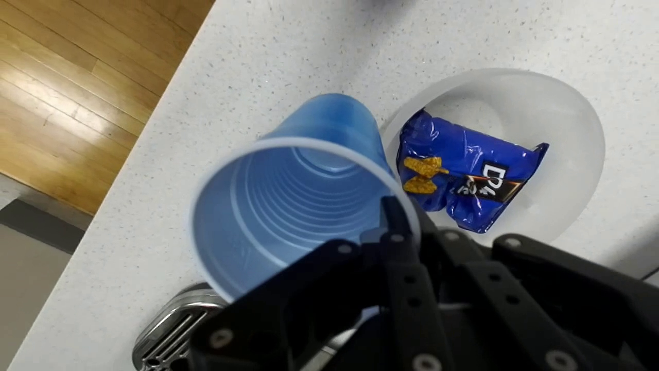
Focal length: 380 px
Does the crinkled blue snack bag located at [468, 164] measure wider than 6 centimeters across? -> Yes.
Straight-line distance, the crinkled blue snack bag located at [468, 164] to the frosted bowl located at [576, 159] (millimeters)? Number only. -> 133
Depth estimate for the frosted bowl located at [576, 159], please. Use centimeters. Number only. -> 39.5
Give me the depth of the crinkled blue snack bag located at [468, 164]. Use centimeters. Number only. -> 35.7
